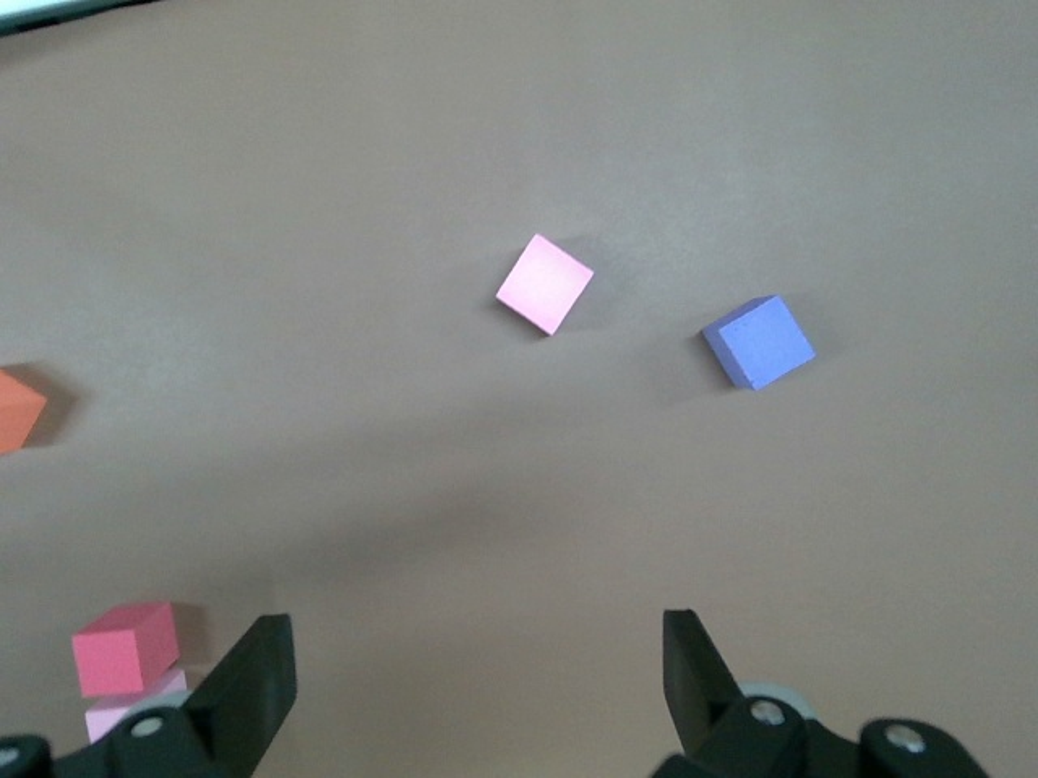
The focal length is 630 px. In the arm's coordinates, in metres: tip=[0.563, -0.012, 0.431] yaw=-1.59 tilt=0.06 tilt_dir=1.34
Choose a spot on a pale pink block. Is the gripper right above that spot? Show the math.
Pale pink block: at (545, 282)
Where the gripper would land: (533, 407)
Gap right in the picture ≈ 0.013 m
Gap up in the picture ≈ 0.113 m
Picture right, in the arm's axes = (cos(yaw), sin(yaw)) = (cos(-1.59), sin(-1.59)) = (-0.019, -1.000)
Picture up, in the arm's axes = (-sin(yaw), cos(yaw)) = (1.000, -0.019)
Move = gap right × picture right + gap up × picture up = 0.013 × (-0.019, -1.000) + 0.113 × (1.000, -0.019) = (0.113, -0.015) m
New position = tip + move = (0.563, -0.012) + (0.113, -0.015) = (0.676, -0.027) m
Distance to move = √(0.113² + (-0.015)²) = 0.114 m
Lined up (within 0.02 m)? 0.114 ≥ 0.02, so no
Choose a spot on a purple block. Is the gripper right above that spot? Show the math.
Purple block: at (758, 341)
Where the gripper would land: (533, 407)
Gap right in the picture ≈ 0.189 m
Gap up in the picture ≈ 0.064 m
Picture right, in the arm's axes = (cos(yaw), sin(yaw)) = (cos(-1.59), sin(-1.59)) = (-0.019, -1.000)
Picture up, in the arm's axes = (-sin(yaw), cos(yaw)) = (1.000, -0.019)
Move = gap right × picture right + gap up × picture up = 0.189 × (-0.019, -1.000) + 0.064 × (1.000, -0.019) = (0.060, -0.190) m
New position = tip + move = (0.563, -0.012) + (0.060, -0.190) = (0.623, -0.202) m
Distance to move = √(0.060² + (-0.190)²) = 0.199 m
Lined up (within 0.02 m)? 0.199 ≥ 0.02, so no
